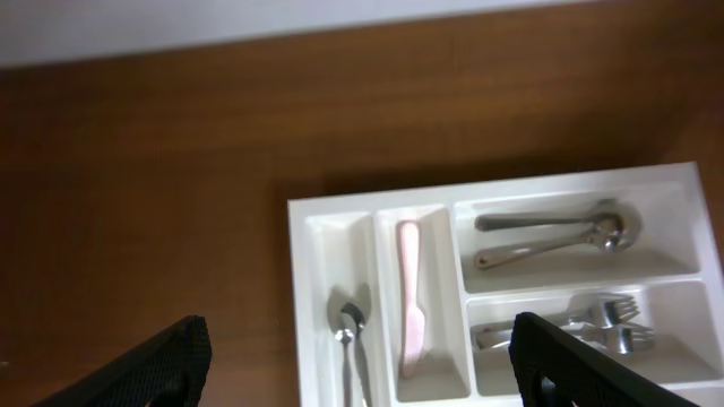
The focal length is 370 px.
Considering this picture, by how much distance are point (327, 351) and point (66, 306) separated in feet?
1.105

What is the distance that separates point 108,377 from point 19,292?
569 millimetres

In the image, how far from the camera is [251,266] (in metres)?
0.451

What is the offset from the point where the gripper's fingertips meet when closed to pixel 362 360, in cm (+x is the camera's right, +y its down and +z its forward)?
(0.0, 14.6, 32.9)

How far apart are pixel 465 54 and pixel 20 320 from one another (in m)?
0.660

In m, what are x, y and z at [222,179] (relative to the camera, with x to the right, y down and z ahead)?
(-0.181, -0.033, 0.471)

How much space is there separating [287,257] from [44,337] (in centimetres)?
32.1

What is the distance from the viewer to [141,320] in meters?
0.449

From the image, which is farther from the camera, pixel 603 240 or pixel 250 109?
pixel 250 109

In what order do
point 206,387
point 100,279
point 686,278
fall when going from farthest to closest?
point 100,279, point 206,387, point 686,278

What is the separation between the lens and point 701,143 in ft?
1.444

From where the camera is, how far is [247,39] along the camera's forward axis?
501mm

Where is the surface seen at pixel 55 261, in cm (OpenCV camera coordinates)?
(-39.5, 7.4, 46.8)

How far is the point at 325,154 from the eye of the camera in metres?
0.467

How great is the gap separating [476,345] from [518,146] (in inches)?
9.57

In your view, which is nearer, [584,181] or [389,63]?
[584,181]

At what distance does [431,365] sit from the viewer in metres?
0.416

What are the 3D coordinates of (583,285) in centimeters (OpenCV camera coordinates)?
(22.9, 8.4, 37.9)

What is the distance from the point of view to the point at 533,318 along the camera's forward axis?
0.087 m

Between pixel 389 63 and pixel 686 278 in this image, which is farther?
pixel 389 63

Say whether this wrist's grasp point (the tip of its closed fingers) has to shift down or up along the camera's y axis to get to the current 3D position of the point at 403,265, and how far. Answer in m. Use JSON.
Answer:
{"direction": "down", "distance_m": 0.038}

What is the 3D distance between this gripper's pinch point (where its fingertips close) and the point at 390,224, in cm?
34.6

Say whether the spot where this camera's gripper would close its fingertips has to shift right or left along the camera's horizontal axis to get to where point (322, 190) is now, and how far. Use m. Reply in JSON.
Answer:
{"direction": "left", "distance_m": 0.049}

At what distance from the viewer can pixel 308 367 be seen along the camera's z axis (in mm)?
383

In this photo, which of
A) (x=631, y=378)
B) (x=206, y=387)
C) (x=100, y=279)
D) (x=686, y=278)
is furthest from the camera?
(x=100, y=279)

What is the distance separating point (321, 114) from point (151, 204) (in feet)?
0.818

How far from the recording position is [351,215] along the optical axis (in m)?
0.409
